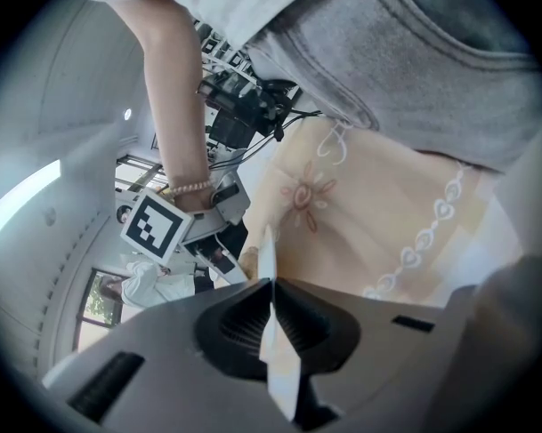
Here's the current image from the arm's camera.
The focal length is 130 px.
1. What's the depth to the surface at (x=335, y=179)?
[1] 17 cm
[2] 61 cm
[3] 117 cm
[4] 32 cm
[1] 17 cm
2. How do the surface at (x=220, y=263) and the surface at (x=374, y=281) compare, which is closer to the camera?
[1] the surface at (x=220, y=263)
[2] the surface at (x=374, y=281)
[2] the surface at (x=374, y=281)
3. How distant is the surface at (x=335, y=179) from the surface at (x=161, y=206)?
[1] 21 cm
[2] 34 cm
[1] 21 cm
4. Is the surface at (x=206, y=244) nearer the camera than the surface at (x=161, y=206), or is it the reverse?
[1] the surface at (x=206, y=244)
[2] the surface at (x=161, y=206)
[2] the surface at (x=161, y=206)
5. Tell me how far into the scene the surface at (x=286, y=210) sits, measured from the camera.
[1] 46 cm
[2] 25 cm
[2] 25 cm
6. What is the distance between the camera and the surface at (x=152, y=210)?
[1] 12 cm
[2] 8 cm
[1] 12 cm
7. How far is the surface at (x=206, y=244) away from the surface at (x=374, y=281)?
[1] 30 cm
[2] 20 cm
[2] 20 cm
